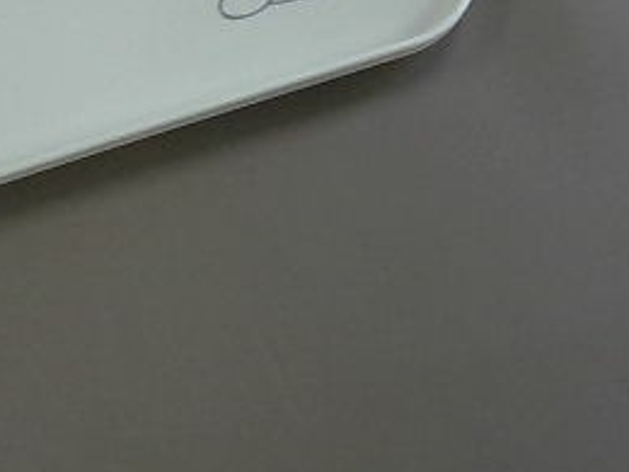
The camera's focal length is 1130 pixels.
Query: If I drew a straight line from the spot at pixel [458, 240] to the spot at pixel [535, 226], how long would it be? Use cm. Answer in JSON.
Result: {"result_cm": 2.5}
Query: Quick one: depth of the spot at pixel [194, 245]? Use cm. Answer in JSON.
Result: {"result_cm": 36.2}
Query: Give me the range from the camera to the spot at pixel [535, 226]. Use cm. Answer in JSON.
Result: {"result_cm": 36.2}
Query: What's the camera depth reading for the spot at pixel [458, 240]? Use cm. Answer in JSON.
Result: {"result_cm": 36.1}
